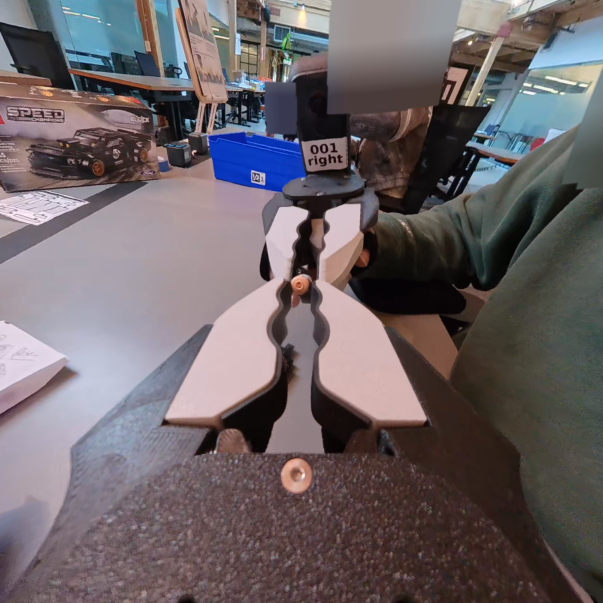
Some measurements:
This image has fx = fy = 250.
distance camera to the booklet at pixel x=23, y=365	203 mm
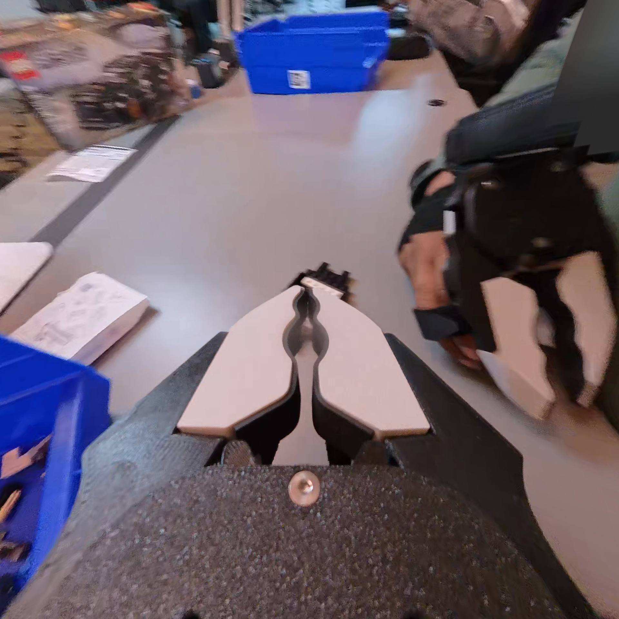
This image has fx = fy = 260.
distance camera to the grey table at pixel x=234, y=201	353 mm
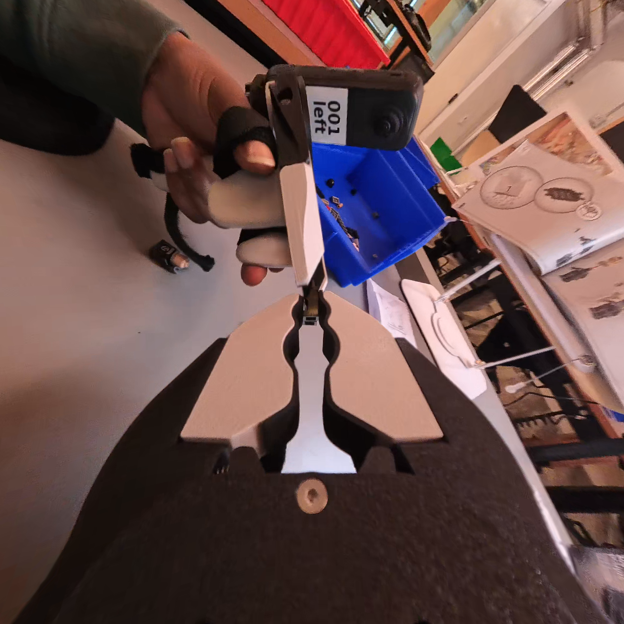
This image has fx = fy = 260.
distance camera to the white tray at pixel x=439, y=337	451 mm
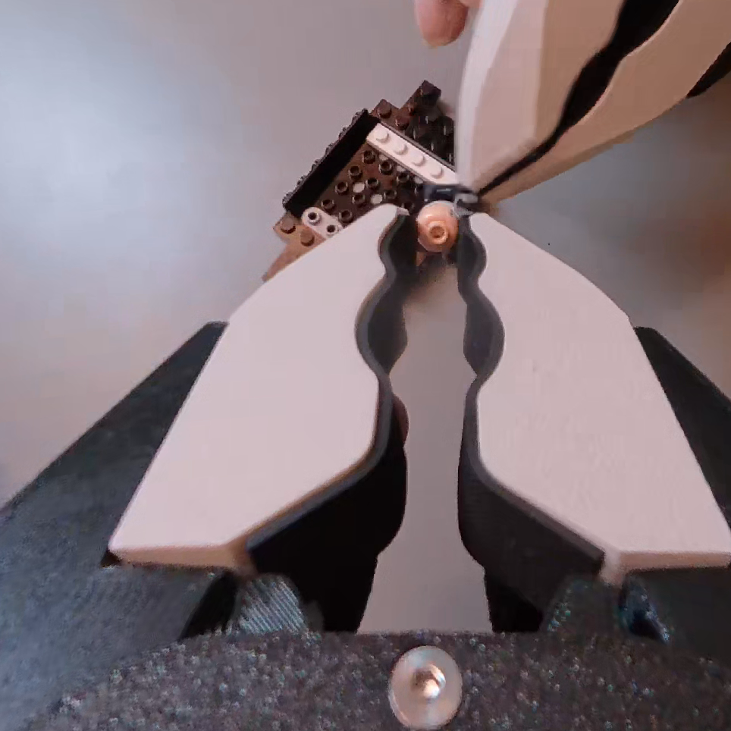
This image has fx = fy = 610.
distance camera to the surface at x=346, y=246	111 mm
